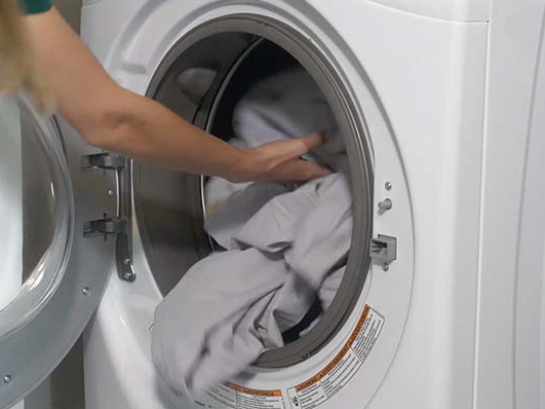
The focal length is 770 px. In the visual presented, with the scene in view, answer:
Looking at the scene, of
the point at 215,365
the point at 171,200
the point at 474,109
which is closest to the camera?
the point at 474,109

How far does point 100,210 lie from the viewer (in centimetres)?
111

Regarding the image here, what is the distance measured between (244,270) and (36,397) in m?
0.71

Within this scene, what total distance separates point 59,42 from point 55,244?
1.13 ft

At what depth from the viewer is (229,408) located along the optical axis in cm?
103

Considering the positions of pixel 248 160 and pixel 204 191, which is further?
pixel 204 191

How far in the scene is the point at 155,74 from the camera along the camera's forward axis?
1.09 m

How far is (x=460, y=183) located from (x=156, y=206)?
1.80 ft

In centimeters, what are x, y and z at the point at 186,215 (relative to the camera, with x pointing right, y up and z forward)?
(-14, -2, 124)

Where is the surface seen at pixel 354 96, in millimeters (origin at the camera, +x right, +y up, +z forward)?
(90, 118, 845)

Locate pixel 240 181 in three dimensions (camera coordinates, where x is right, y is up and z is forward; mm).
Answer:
(-44, 32, 1066)

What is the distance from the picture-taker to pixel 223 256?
3.51 feet

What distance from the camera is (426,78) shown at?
2.53ft

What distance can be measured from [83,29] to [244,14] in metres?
0.35

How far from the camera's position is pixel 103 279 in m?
1.14

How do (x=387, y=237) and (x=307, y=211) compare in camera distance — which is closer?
(x=387, y=237)

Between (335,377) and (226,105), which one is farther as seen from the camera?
(226,105)

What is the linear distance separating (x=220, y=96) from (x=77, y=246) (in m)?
0.33

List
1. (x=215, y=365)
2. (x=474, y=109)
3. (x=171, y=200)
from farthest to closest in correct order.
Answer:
(x=171, y=200)
(x=215, y=365)
(x=474, y=109)

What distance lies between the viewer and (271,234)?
1.03 meters

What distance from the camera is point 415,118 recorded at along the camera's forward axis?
2.57 ft

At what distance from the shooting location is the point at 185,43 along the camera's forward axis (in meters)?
1.04

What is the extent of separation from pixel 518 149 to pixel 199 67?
1.63 ft
